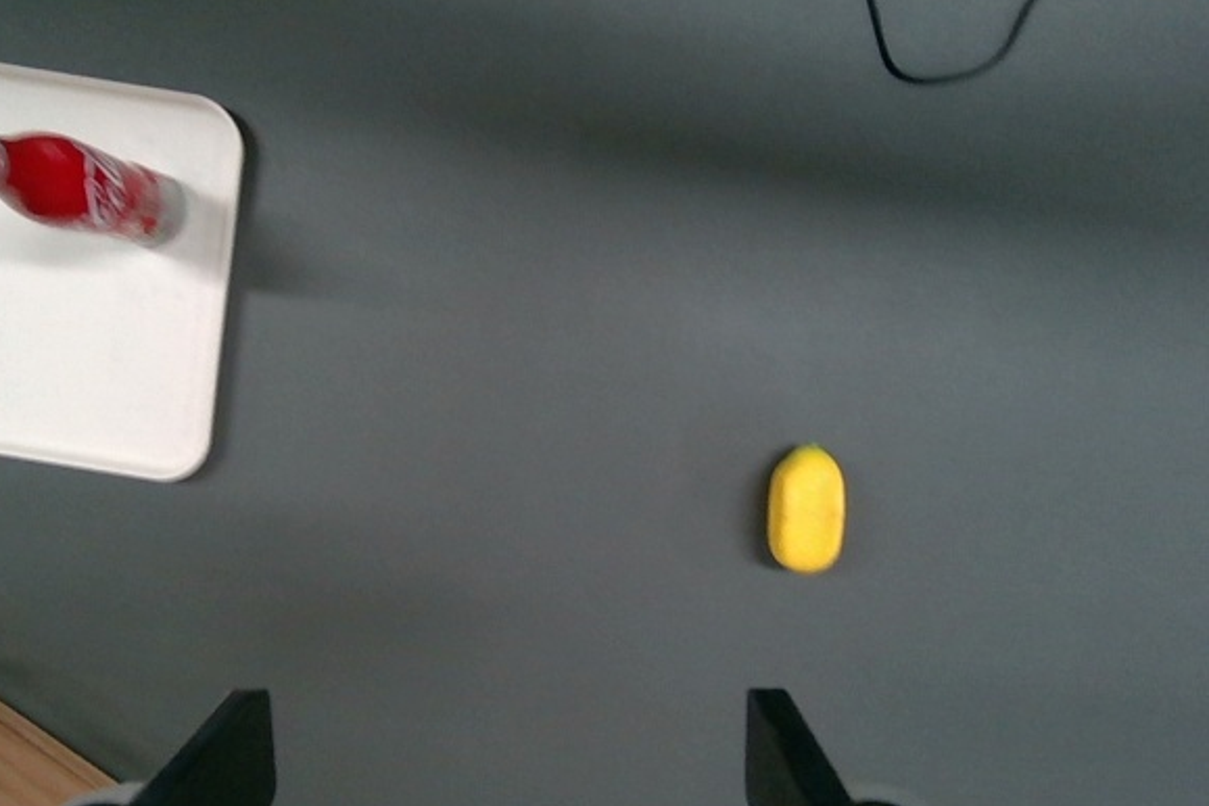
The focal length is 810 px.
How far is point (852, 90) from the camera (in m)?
0.549
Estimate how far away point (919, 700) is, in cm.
59.7
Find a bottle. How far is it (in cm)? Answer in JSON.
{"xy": [55, 178], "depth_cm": 43.4}
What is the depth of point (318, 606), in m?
0.590
